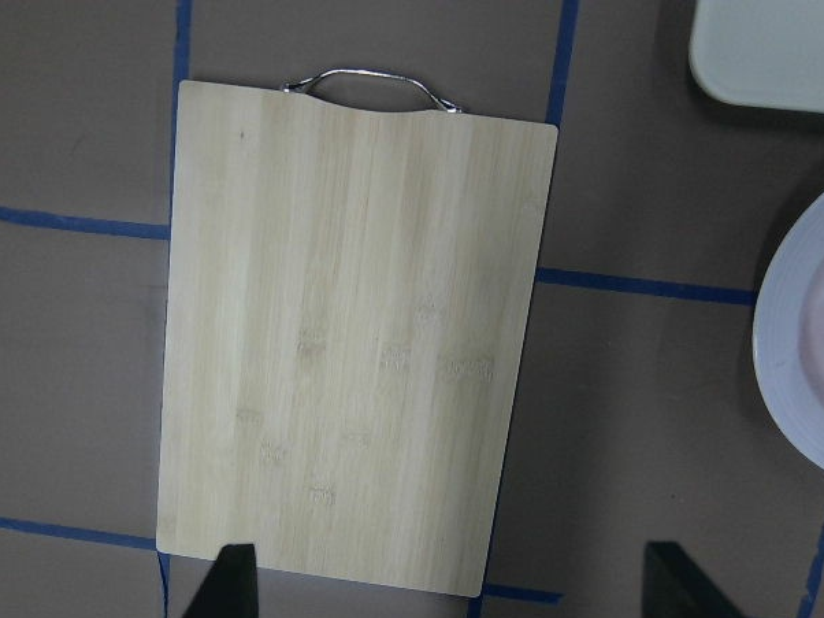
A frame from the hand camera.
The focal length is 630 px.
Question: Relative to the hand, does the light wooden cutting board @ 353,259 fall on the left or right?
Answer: left

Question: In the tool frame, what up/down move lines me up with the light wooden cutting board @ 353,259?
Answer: up 0.075 m

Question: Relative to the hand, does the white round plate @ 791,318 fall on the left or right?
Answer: right

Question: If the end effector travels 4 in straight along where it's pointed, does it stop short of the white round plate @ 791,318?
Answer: yes

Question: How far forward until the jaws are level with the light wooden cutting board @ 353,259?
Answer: 0.271 m

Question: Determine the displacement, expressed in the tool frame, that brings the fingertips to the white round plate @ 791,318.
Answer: right 0.232 m; up 0.039 m; forward 0.241 m

